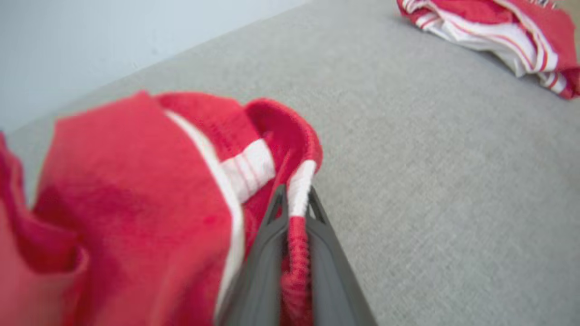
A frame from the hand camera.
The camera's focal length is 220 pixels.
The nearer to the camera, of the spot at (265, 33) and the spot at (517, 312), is the spot at (517, 312).
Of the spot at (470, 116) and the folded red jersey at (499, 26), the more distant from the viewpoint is the folded red jersey at (499, 26).
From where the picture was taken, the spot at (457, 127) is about 0.174 metres away.
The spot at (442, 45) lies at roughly 0.245 metres from the camera.
